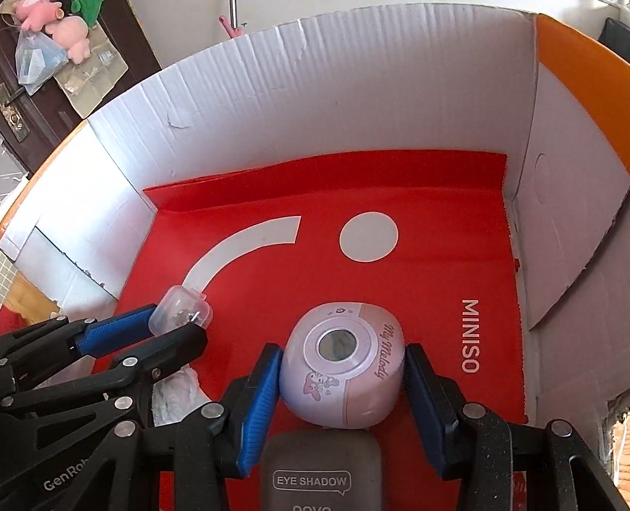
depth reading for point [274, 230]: 186 millimeters.
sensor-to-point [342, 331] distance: 106 millimeters.
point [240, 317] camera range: 158 millimeters.
